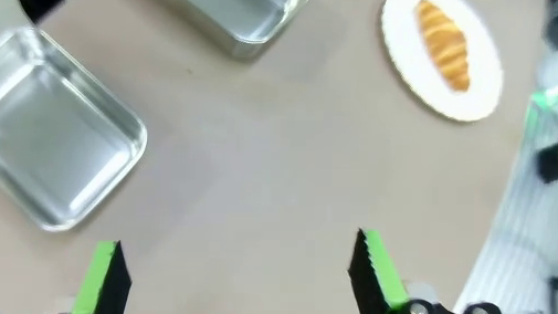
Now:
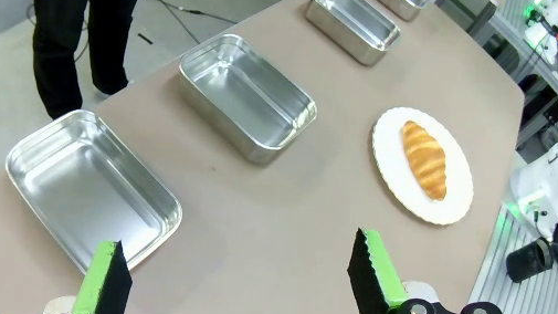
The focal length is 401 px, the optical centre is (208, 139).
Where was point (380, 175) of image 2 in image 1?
[393, 64]
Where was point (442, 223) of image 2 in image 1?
[467, 120]
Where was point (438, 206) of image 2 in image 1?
[461, 98]
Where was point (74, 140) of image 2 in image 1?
[25, 63]
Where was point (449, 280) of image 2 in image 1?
[475, 188]
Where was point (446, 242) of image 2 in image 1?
[474, 141]
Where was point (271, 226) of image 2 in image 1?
[264, 133]
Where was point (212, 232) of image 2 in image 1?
[194, 148]
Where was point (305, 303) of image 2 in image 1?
[310, 224]
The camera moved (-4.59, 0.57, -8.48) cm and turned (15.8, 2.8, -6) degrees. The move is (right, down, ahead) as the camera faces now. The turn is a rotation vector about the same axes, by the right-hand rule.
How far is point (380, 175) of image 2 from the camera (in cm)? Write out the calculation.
Same point in image 1: (393, 64)
Lens distortion: too large to triangulate
Estimated depth ≈ 58.7 cm
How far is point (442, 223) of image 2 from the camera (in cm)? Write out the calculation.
Same point in image 1: (467, 120)
Lens distortion: too large to triangulate
Estimated depth ≈ 55.1 cm
